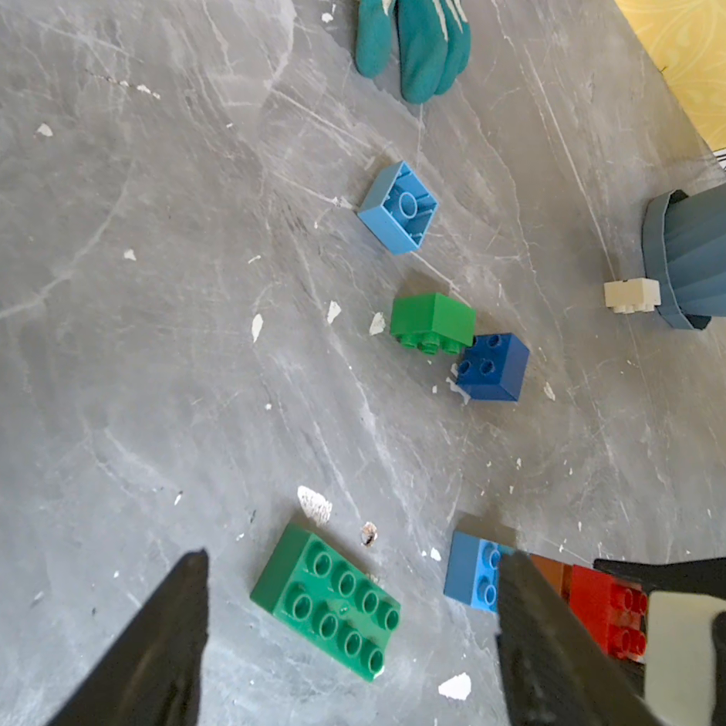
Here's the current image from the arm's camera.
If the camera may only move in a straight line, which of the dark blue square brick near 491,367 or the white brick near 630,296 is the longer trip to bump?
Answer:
the white brick
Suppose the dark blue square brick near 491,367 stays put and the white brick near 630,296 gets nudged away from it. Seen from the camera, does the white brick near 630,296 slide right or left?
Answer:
right
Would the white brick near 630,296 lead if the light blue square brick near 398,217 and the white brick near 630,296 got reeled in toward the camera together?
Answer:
no
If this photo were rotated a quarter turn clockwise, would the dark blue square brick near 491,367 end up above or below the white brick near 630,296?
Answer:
above
